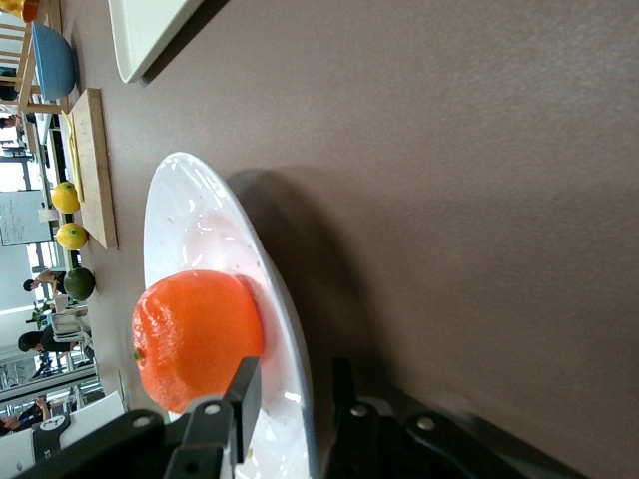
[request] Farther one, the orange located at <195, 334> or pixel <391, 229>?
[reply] The orange located at <195, 334>.
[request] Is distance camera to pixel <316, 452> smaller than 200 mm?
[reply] Yep.
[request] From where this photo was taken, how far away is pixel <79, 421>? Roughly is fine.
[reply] About 674 mm.
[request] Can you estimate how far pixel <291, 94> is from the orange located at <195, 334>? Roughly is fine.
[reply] About 117 mm.
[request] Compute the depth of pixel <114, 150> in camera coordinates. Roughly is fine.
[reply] About 521 mm.
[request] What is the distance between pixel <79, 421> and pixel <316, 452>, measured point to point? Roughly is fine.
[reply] About 739 mm.
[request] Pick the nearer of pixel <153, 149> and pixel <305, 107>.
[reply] Pixel <305, 107>.
